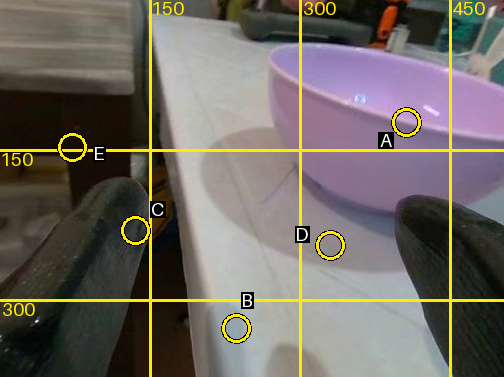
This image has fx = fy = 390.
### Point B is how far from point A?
9.6 cm.

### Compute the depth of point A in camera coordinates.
14.2 cm.

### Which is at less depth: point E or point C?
Point C.

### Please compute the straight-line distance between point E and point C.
30.5 cm.

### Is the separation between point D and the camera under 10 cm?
No.

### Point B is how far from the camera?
13.5 cm.

